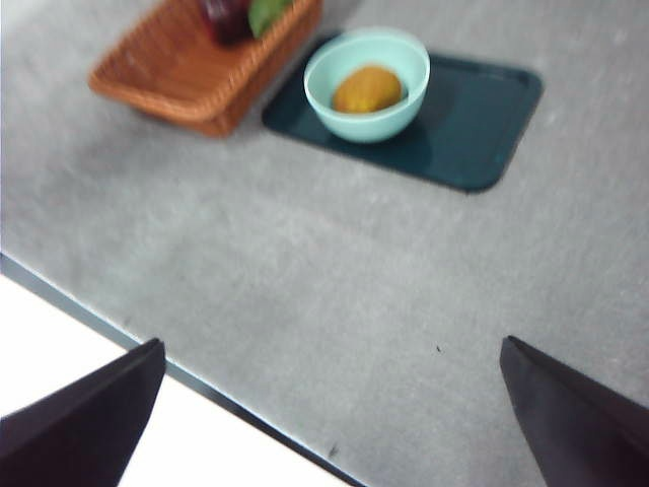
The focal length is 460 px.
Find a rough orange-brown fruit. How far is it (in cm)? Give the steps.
Position in the image: (367, 89)
Edges: (333, 95), (400, 82)
Apparent size = sqrt((400 - 333)^2 + (95 - 82)^2) = 68 px
Actual size: about 6.7 cm
Distance from the camera = focal length * actual size / apparent size = 460 * 6.7 / 68 = 45.3 cm
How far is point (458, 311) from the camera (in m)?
0.362
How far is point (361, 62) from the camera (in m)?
0.479
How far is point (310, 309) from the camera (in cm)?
38.5
